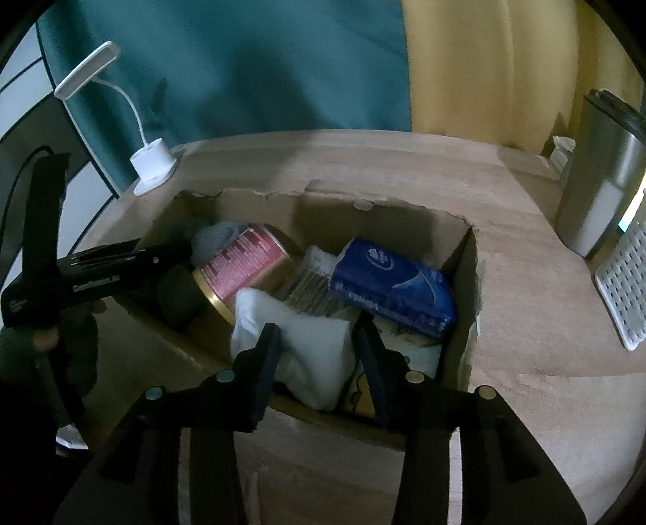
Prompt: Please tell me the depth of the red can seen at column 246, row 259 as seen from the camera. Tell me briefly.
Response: Around 16.2 centimetres.

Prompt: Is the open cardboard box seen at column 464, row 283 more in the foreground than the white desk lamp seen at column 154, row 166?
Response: Yes.

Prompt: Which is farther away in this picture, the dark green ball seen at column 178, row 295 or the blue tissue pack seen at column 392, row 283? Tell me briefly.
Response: The dark green ball is deeper.

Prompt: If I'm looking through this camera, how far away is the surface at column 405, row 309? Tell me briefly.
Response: Around 12.4 centimetres.

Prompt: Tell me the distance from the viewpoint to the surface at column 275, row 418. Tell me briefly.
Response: Depth: 14.5 centimetres.

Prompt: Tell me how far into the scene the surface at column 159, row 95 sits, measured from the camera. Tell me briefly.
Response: Somewhere near 37.5 centimetres.

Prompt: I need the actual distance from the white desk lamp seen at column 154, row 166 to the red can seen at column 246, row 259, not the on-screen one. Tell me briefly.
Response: The distance is about 42.9 centimetres.

